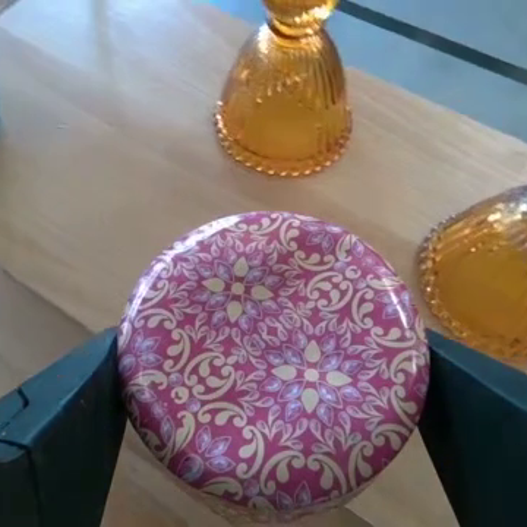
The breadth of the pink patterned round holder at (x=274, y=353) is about 57 mm.
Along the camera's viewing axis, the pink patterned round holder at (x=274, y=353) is 86 mm out.
